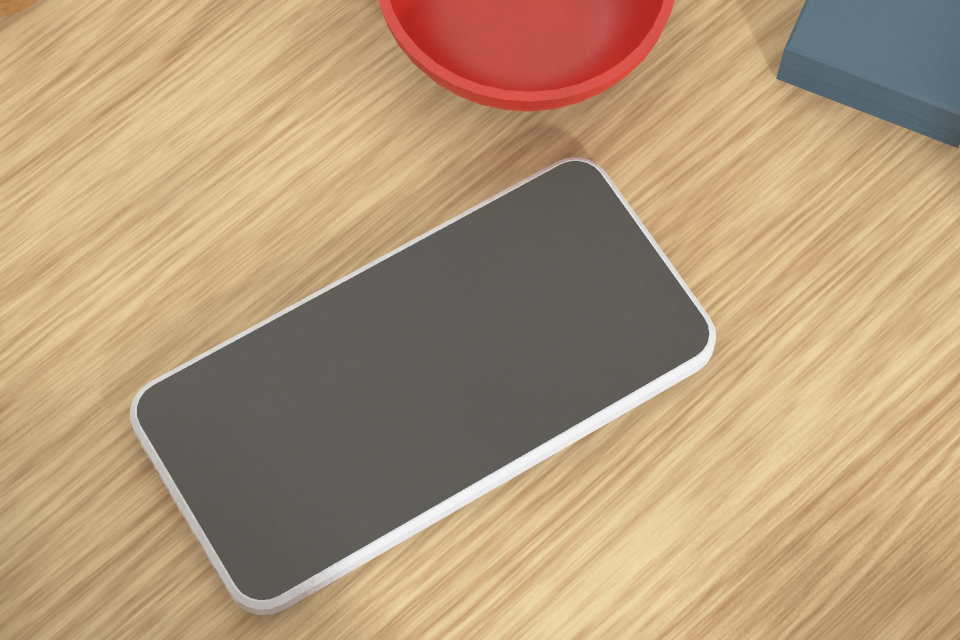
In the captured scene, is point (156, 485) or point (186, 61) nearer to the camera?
point (156, 485)

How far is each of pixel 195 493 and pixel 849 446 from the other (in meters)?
0.17

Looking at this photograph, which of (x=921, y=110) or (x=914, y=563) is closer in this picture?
(x=914, y=563)

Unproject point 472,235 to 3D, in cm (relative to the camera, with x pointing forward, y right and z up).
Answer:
(60.8, -0.2, 2.3)

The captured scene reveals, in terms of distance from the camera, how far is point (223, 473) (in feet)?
1.90

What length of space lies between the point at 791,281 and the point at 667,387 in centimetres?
4.9

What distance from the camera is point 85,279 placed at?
610mm

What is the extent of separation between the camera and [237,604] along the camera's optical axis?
1.872ft

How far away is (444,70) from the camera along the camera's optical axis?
60.7cm

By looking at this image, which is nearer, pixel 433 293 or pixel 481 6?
pixel 433 293

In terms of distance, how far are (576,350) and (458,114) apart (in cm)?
8.3

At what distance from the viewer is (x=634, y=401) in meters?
0.59

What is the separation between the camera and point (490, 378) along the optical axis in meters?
0.59

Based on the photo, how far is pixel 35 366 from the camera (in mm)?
599

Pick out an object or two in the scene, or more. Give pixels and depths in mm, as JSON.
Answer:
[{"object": "phone", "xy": [419, 383], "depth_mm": 590}]

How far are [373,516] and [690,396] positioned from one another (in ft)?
0.30

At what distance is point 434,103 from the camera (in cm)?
63.4

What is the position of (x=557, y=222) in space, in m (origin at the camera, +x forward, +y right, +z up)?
(0.610, 0.021, 0.027)
